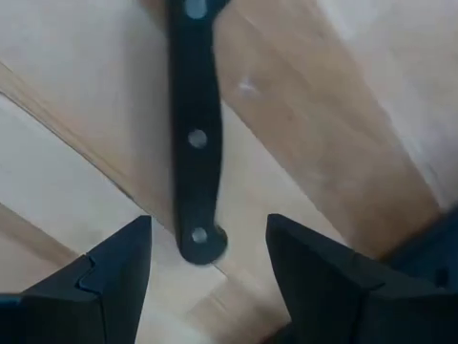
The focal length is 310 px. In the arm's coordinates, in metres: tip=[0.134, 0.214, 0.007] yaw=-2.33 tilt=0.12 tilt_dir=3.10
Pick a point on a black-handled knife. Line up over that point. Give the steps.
Black-handled knife: pixel (196, 143)
Spot straight below the gripper: (208, 200)
Offset right in the image ≈ -0.006 m
Offset up in the image ≈ 0.023 m
Image right, in the arm's axes = (cos(yaw), sin(yaw)) = (cos(-2.33), sin(-2.33)) = (-0.688, -0.725)
Image up, in the arm's axes = (-sin(yaw), cos(yaw)) = (0.725, -0.688)
Move = offset right · image right + offset up · image up = -0.006 · (-0.688, -0.725) + 0.023 · (0.725, -0.688) = (0.021, -0.011) m
Goal = tip + move = (0.134, 0.214) + (0.021, -0.011) = (0.155, 0.203) m
Distance to move = √(0.021² + (-0.011)²) = 0.024 m
Lined up to begin with (within 0.02 m)? 0.024 ≥ 0.02, so no
